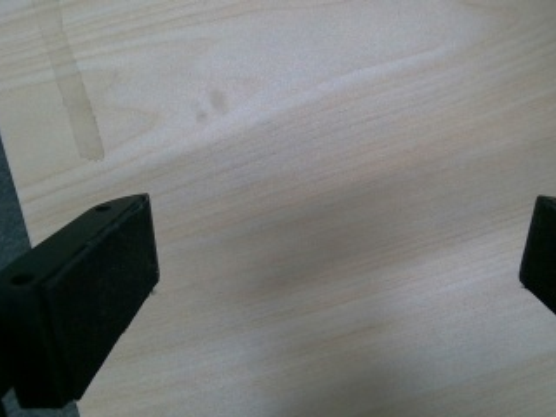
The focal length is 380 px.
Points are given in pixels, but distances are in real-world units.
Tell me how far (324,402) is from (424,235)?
7.3 centimetres

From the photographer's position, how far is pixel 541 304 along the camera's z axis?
133mm

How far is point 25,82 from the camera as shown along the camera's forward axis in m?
0.15

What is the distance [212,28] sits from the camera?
0.15 m

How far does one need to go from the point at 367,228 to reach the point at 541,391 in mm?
90

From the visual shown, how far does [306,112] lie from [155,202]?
0.07 meters

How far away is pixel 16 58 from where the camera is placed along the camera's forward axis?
15.5cm

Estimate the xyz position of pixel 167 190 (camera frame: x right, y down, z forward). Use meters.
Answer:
(-0.041, -0.007, 0.148)

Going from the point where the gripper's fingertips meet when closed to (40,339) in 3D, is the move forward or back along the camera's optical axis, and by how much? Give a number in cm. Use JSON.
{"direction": "back", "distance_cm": 4.9}

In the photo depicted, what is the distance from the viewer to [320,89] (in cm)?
14.4

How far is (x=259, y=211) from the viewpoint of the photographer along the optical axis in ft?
0.47

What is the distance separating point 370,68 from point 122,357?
14.5cm

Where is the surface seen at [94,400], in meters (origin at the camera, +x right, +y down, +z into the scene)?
(-0.068, 0.072, 0.147)

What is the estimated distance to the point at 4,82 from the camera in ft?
0.51

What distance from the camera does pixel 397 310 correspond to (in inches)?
5.45

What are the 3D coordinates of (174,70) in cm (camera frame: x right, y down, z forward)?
(-3.9, -5.3, 14.9)

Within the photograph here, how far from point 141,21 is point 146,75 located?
21 mm

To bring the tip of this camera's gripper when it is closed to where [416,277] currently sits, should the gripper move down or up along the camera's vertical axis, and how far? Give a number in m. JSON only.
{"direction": "down", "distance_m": 0.024}

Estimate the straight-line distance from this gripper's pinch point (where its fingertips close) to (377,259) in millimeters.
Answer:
38

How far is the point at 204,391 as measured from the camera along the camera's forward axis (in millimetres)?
144

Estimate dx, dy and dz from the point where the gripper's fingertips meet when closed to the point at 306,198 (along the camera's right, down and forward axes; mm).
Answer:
(-9, -6, 33)

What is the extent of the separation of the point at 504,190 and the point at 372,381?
88mm
